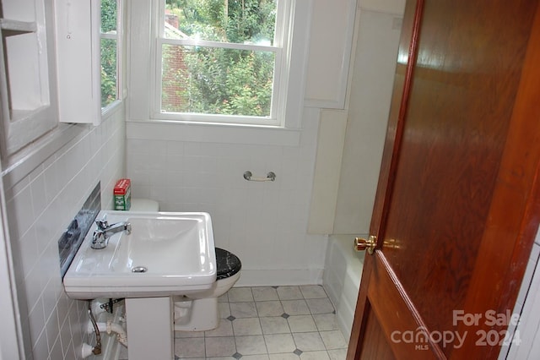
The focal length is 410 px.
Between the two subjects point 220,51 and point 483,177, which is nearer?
point 483,177

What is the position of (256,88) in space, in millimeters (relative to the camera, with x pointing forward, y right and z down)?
(2574, -88, -577)

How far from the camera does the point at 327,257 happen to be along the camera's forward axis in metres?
2.86

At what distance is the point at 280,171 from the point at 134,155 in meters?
0.91

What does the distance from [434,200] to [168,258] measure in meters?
1.03

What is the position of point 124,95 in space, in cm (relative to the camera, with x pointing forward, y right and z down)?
(223, -79, -46)

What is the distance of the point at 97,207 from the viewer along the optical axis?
1.70m

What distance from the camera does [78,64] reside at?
1098 mm

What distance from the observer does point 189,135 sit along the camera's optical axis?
249 centimetres

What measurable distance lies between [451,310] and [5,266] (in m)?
0.91

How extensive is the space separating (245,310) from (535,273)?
2.05 m

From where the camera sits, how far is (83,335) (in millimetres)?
1493

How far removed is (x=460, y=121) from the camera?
93cm

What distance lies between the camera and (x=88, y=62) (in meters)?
1.11

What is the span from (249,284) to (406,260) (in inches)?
72.0

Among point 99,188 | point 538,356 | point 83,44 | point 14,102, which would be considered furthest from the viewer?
point 99,188

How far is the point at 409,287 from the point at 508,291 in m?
0.40

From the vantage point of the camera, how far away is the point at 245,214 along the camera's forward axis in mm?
2695

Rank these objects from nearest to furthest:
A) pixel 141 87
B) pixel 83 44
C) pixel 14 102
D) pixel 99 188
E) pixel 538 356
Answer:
pixel 538 356
pixel 14 102
pixel 83 44
pixel 99 188
pixel 141 87

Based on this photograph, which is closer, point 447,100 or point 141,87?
point 447,100

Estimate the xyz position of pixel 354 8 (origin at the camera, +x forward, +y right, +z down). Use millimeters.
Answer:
(2414, 501, -1015)

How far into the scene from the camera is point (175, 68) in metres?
2.46
